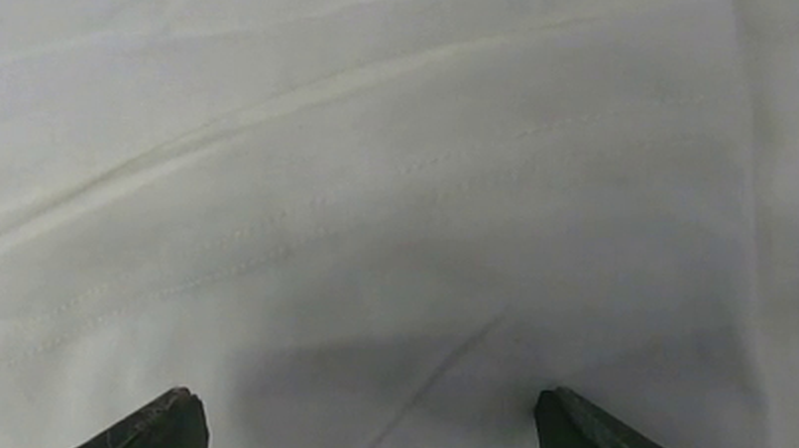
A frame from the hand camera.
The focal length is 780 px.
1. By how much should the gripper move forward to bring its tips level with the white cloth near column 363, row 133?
Roughly 3.6 cm.
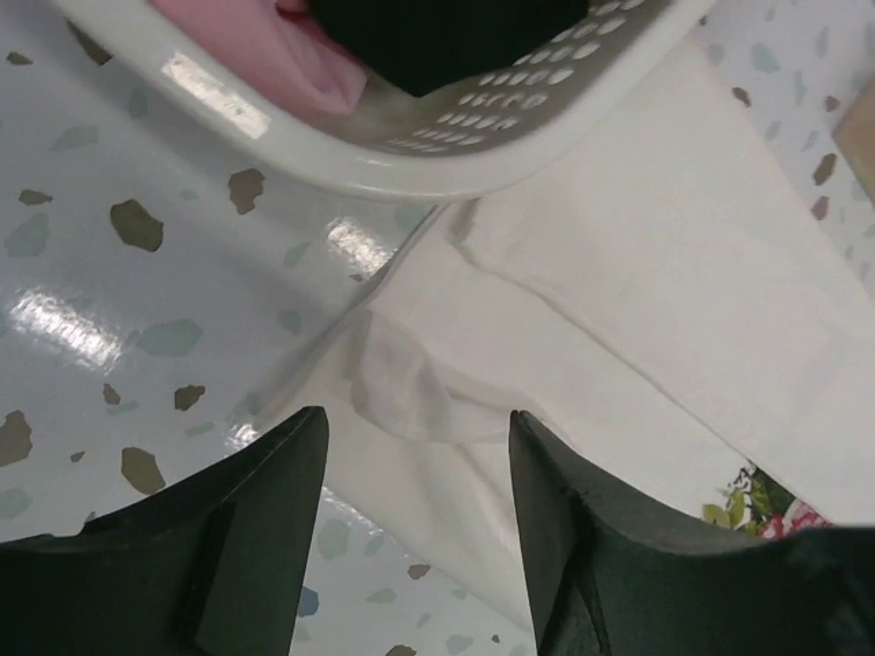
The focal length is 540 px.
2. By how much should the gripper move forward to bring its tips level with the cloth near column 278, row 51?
Roughly 5.6 cm.
